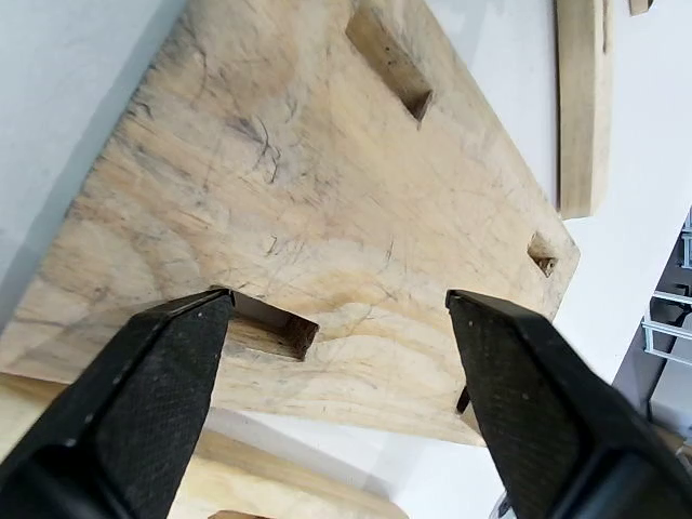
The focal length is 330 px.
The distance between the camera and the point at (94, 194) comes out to 71 mm.
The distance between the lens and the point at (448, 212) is 124 mm.
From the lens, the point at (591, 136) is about 194 mm away.
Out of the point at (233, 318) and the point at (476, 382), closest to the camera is the point at (476, 382).
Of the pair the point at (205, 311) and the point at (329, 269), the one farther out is the point at (329, 269).
